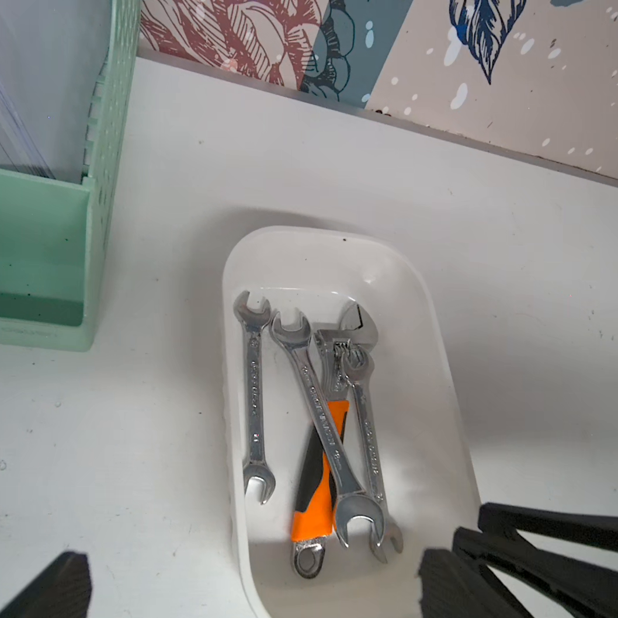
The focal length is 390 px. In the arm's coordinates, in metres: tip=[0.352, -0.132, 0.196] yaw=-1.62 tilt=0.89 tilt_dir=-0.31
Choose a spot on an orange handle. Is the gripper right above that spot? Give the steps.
Orange handle: at (312, 524)
Going straight down, the gripper lands at: (171, 532)
Gap right in the image ≈ 0.095 m
Gap up in the image ≈ 0.005 m
Image right, in the arm's axes = (cos(yaw), sin(yaw)) = (cos(-1.62), sin(-1.62)) = (-0.049, -0.999)
Image up, in the arm's axes = (-sin(yaw), cos(yaw)) = (0.999, -0.049)
Move = gap right * image right + gap up * image up = 0.095 * (-0.049, -0.999) + 0.005 * (0.999, -0.049) = (0.000, -0.095) m
Target = tip + move = (0.352, -0.132) + (0.000, -0.095) = (0.352, -0.227) m
Distance to move = sqrt(0.000^2 + (-0.095)^2) = 0.095 m
Lined up (within 0.02 m)? 0.095 >= 0.02, so no
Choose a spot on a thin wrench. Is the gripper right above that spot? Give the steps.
Thin wrench: at (253, 319)
Going straight down, the gripper lands at: (171, 532)
Gap right in the image ≈ 0.055 m
Gap up in the image ≈ 0.151 m
Image right, in the arm's axes = (cos(yaw), sin(yaw)) = (cos(-1.62), sin(-1.62)) = (-0.049, -0.999)
Image up, in the arm's axes = (-sin(yaw), cos(yaw)) = (0.999, -0.049)
Move = gap right * image right + gap up * image up = 0.055 * (-0.049, -0.999) + 0.151 * (0.999, -0.049) = (0.148, -0.062) m
Target = tip + move = (0.352, -0.132) + (0.148, -0.062) = (0.500, -0.194) m
Distance to move = sqrt(0.148^2 + (-0.062)^2) = 0.160 m
Lined up (within 0.02 m)? 0.160 >= 0.02, so no
